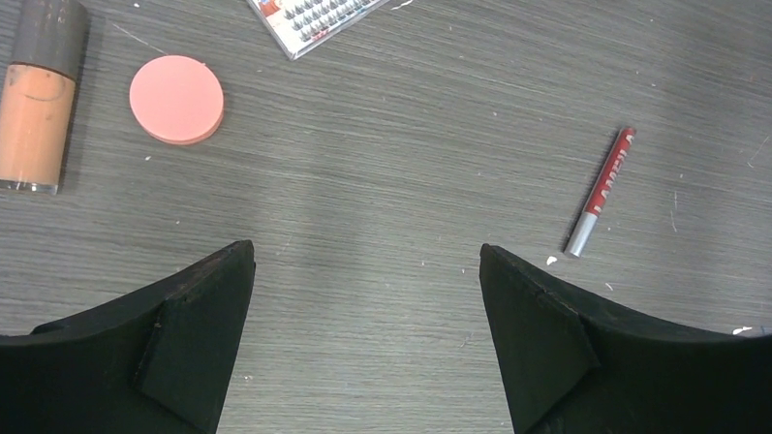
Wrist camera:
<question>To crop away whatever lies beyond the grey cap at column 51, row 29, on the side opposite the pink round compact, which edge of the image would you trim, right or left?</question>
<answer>Left.</answer>
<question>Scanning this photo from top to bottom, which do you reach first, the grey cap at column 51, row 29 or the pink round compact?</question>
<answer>The grey cap.</answer>
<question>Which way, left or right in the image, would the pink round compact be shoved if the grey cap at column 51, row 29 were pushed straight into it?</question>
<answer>Right.</answer>
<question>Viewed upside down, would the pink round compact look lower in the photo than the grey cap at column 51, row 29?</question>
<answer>No.</answer>
